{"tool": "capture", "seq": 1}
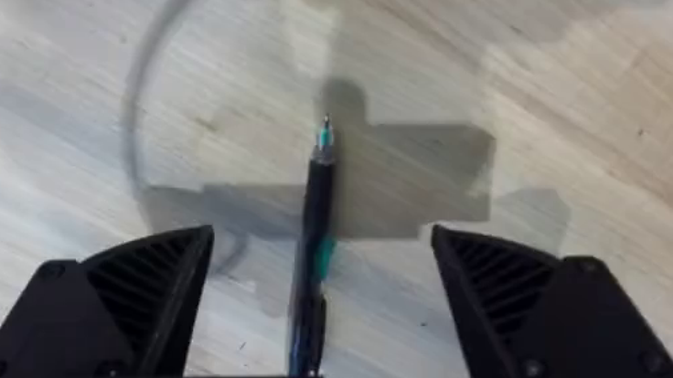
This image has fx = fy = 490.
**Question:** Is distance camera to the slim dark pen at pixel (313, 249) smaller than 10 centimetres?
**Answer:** no

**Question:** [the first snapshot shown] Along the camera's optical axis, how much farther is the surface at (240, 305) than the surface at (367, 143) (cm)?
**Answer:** 3.5

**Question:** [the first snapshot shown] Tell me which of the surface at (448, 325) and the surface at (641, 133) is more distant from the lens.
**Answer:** surface at (448, 325)

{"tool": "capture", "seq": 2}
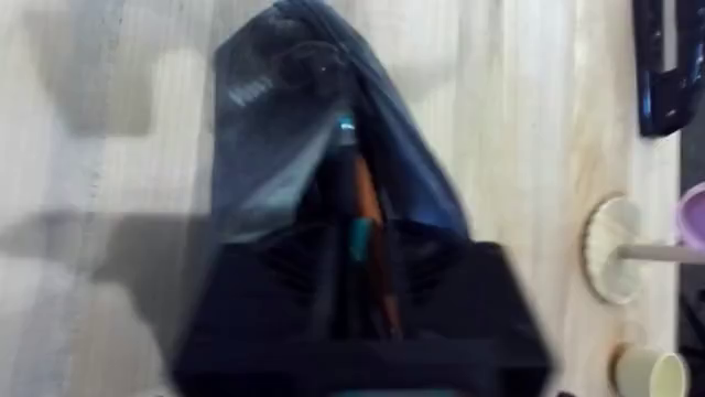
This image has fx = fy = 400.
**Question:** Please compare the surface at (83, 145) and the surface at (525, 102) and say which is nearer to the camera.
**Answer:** surface at (83, 145)

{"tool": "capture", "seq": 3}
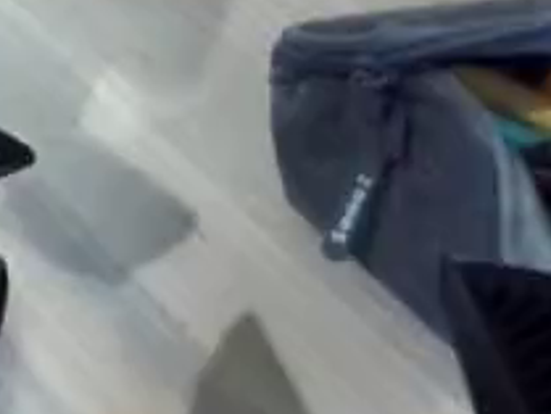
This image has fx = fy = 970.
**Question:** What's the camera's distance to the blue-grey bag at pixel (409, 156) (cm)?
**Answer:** 27.0

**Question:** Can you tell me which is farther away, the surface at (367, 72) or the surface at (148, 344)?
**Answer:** surface at (148, 344)

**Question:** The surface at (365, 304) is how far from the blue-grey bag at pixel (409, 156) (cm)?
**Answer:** 7.4

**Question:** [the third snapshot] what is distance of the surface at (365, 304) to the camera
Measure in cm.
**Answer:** 32.7

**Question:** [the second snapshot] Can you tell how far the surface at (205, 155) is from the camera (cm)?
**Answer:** 23.5

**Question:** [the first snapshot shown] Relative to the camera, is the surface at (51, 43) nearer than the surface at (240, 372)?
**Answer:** yes

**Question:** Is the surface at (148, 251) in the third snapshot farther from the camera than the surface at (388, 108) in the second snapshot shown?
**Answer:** yes

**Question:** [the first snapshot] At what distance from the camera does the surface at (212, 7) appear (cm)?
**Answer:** 18.5

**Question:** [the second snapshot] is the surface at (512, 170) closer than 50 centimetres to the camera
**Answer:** yes

